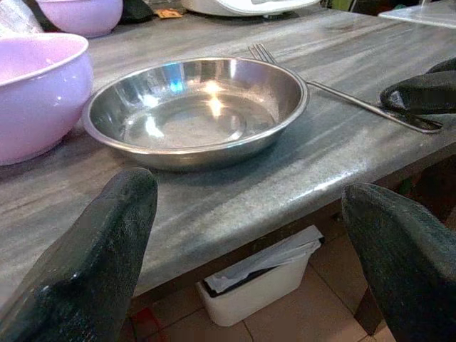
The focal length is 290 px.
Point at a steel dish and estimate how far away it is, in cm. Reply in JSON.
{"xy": [197, 107], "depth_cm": 24.1}
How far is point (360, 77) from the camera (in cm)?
28.1
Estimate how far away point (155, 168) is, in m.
0.184
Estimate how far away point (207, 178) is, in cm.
17.8
